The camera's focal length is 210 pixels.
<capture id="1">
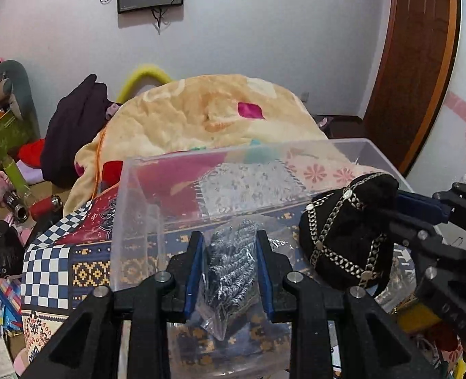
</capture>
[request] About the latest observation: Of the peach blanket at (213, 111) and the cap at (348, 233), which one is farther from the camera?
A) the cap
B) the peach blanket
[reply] B
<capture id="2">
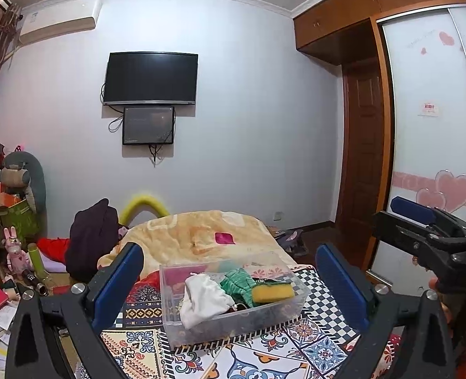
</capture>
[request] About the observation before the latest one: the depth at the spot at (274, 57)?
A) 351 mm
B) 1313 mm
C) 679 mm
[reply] B
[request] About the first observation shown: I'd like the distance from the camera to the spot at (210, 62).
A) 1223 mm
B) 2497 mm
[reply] A
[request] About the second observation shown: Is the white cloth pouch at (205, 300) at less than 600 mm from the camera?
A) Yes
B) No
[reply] A
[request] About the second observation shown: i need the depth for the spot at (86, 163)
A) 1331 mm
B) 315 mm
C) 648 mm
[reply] A
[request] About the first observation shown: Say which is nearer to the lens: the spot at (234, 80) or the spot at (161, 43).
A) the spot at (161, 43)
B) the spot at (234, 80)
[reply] B
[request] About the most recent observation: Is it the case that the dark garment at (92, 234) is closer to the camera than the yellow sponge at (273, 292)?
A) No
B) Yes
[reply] A
